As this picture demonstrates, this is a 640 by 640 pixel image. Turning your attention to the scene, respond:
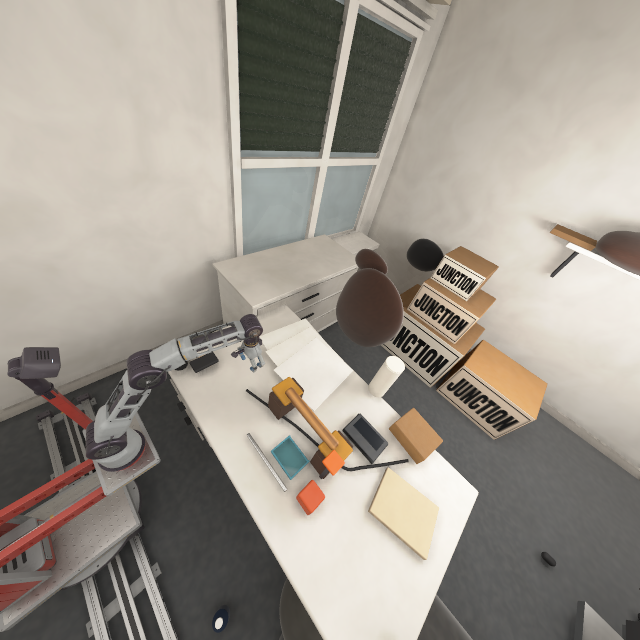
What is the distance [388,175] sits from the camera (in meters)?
2.950

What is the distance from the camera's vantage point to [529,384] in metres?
2.235

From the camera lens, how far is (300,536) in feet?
3.315

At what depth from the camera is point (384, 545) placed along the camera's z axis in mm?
1045

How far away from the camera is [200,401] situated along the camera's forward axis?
130.3 cm

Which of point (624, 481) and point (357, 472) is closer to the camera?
point (357, 472)

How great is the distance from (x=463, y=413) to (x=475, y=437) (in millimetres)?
226

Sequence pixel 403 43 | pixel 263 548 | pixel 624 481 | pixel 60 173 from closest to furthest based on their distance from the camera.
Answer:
pixel 60 173, pixel 263 548, pixel 403 43, pixel 624 481

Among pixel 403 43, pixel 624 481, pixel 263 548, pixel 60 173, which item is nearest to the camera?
pixel 60 173

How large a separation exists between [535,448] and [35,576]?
11.649 ft

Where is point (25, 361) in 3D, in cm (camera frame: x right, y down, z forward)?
(-92.4, 13.0, 76.1)

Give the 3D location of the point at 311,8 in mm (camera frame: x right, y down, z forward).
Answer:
(-49, -1797, 1401)

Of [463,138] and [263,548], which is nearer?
[263,548]

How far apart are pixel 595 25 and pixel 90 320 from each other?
154.74 inches

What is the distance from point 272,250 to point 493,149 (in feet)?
7.224

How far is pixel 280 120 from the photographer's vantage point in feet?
5.527

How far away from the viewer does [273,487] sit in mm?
1107

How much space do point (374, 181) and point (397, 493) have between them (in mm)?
2980

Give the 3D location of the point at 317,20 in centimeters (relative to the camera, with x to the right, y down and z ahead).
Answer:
(-1.5, -180.9, 146.7)

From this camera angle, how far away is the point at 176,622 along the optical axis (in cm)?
125.1

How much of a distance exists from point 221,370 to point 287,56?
194.6cm

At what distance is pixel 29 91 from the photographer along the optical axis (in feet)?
3.192

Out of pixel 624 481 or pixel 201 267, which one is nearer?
pixel 201 267
